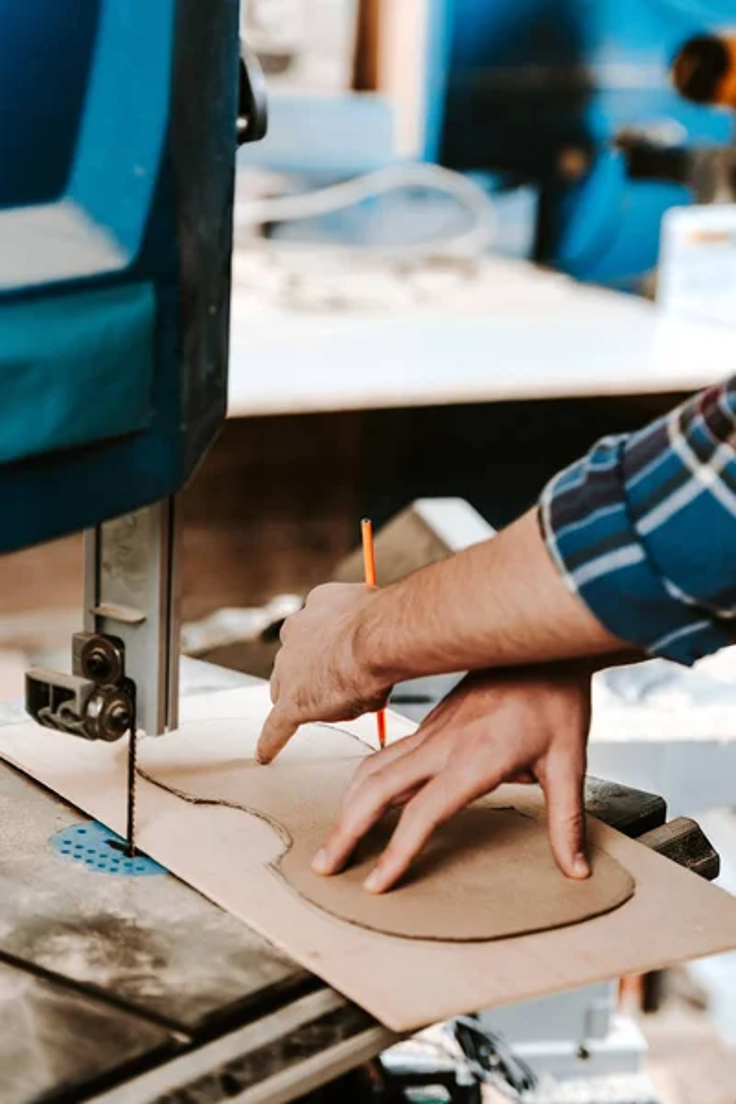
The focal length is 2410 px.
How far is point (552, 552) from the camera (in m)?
1.322
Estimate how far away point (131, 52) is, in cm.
124.2
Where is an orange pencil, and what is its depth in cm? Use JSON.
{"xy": [372, 584], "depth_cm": 154.2}
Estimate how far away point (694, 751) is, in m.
1.986
